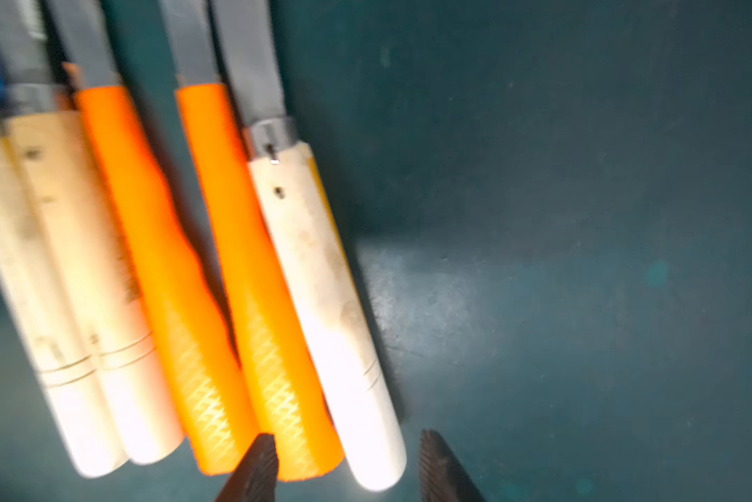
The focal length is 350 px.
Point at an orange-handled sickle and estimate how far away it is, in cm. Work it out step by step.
Position in the image: (283, 383)
Opposite edges: (187, 86), (313, 476)
Apparent span = √((313 − 187)² + (476 − 86)²) = 410 px
True span ≈ 14.1 cm
Depth = focal length × true span / apparent span = 350 × 14.1 / 410 = 12.0 cm
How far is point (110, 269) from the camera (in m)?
0.123
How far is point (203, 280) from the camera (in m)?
0.136
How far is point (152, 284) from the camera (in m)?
0.127
